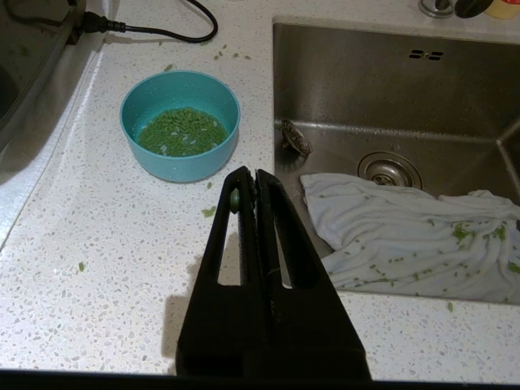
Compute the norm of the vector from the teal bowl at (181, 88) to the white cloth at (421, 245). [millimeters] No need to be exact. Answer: 400 mm
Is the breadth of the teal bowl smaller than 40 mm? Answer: no
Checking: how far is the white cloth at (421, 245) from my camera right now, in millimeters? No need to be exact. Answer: 492 mm
